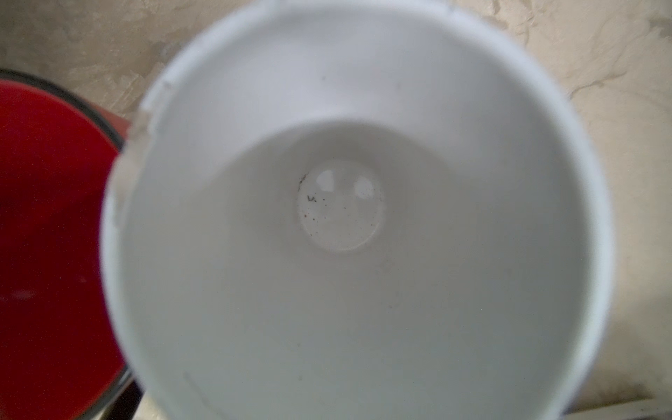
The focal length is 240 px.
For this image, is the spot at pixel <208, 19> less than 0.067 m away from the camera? No
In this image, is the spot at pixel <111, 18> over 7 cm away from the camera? Yes
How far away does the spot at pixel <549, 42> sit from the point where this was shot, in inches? 6.0 in
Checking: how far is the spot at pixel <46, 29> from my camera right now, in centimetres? 14.1 cm
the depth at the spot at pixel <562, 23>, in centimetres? 15.4 cm
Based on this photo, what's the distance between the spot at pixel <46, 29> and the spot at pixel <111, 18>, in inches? 1.5 in
